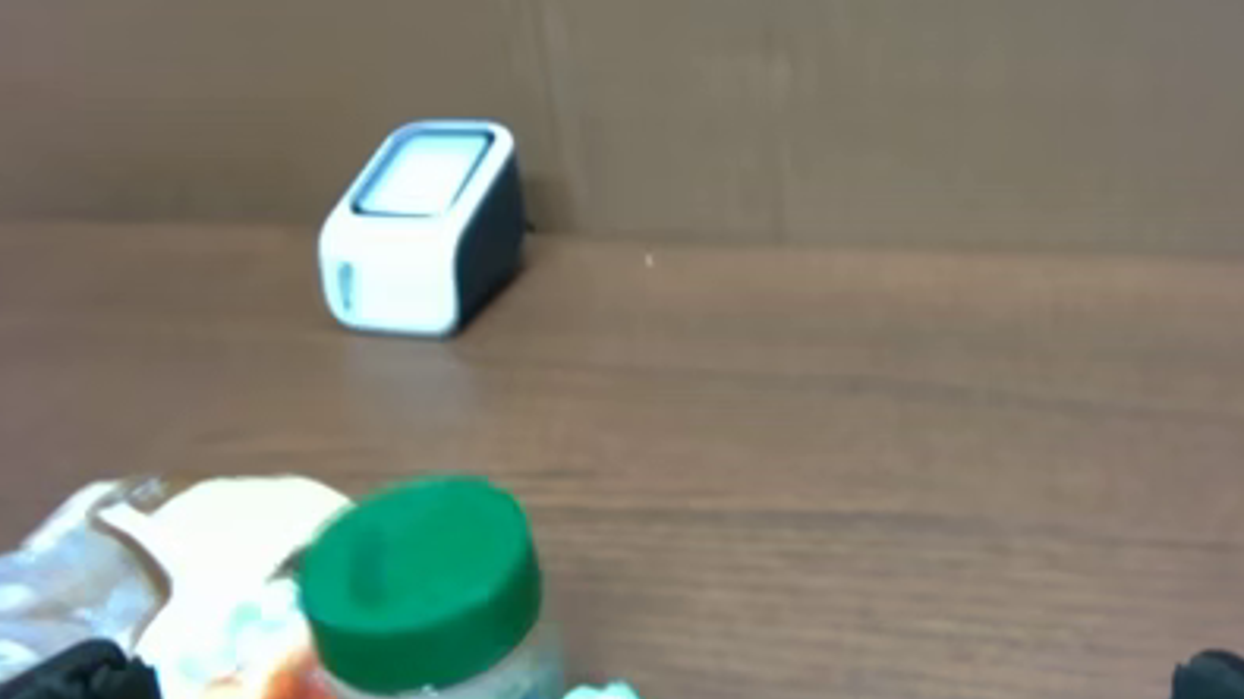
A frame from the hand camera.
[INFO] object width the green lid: 6.0 cm
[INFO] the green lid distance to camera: 27.4 cm
